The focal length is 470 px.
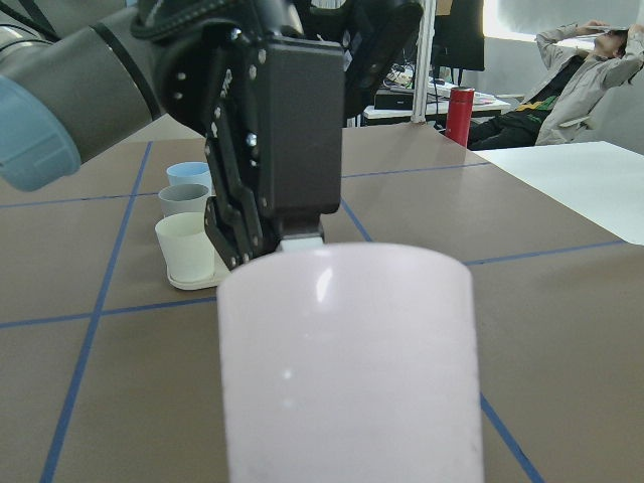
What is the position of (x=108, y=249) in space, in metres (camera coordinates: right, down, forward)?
(-0.341, 0.014, 0.737)

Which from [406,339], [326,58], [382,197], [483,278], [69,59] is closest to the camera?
[406,339]

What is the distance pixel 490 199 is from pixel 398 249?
819 mm

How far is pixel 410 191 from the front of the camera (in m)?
0.936

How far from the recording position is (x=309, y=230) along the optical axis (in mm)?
191

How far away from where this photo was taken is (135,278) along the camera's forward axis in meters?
0.659

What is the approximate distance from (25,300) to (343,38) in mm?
584

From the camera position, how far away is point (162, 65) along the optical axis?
205 mm

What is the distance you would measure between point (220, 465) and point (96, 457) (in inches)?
4.38

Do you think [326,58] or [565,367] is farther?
[565,367]

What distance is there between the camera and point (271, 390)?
0.136 m

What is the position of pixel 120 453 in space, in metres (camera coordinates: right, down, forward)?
(-0.178, 0.188, 0.408)

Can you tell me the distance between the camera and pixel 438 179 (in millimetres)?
999

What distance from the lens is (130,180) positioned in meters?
1.004

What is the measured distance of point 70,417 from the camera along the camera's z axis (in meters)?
0.444

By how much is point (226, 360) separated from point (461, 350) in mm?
74

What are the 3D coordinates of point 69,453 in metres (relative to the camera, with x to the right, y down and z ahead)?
(-0.223, 0.188, 0.408)

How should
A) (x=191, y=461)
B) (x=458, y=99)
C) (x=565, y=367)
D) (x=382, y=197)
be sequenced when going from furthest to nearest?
(x=458, y=99), (x=382, y=197), (x=565, y=367), (x=191, y=461)

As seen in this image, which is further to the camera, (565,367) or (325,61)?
(565,367)

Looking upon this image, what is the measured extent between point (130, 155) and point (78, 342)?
73.3 centimetres

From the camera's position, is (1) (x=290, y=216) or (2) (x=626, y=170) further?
(2) (x=626, y=170)

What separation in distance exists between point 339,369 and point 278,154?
88mm

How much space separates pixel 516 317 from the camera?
574mm
